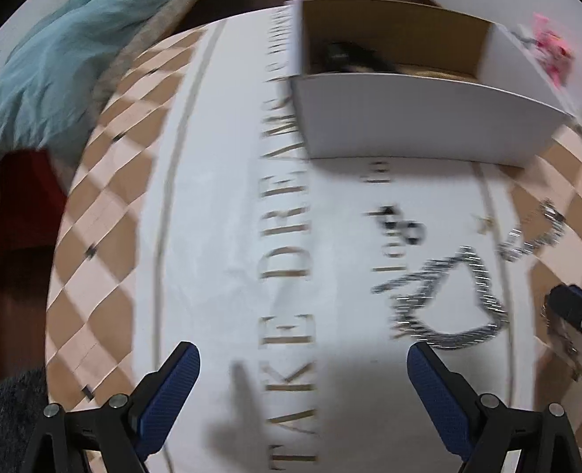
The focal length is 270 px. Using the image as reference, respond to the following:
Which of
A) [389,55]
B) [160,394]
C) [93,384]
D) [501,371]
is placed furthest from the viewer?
[389,55]

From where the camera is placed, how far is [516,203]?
14.3cm

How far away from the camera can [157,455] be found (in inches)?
4.82

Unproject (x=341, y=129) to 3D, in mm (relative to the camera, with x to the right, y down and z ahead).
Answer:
(28, -62, 145)

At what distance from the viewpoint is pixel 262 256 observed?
0.520 feet

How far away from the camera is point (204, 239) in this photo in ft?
0.553

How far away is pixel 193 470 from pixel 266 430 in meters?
0.065

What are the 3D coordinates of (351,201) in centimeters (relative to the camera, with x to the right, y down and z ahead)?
(3.6, -2.2, 16.2)

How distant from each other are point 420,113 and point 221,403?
0.198m

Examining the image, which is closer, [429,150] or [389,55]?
[429,150]

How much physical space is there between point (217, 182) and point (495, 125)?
18.7 centimetres

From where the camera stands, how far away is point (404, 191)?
0.159 m

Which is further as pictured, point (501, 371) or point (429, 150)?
point (429, 150)

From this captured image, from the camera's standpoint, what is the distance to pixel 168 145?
0.676 ft

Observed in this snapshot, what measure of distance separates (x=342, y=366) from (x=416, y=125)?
5.56 inches

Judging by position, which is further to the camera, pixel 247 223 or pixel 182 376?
pixel 247 223

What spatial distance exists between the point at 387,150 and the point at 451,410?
0.149m

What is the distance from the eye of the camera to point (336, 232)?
156 millimetres

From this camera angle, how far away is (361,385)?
0.409 ft

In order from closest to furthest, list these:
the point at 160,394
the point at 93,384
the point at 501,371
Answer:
the point at 160,394
the point at 501,371
the point at 93,384

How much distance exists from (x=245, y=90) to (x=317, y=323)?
20.0cm

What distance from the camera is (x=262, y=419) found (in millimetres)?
126

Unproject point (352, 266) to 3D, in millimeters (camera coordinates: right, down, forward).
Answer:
(34, 17, 148)
